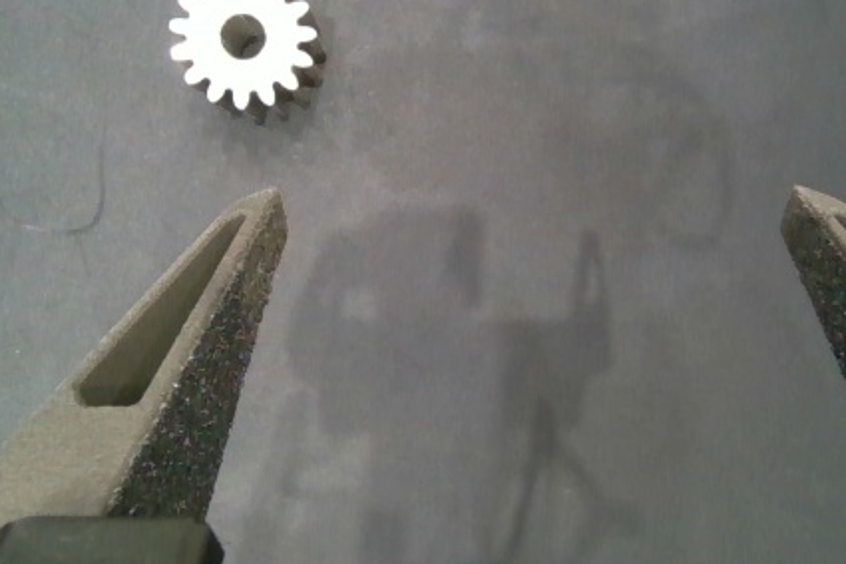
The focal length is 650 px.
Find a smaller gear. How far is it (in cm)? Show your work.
Location: (251, 48)
Opposite edges: (187, 68), (306, 3)
Size in the image = √((306 - 187)² + (68 - 3)²) = 136 px
Actual size ≈ 4.7 cm
Depth = focal length · actual size / size in the image = 650 · 4.7 / 136 = 22.5 cm
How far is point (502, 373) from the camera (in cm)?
27.0
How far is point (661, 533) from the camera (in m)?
0.280
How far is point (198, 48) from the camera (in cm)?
22.3
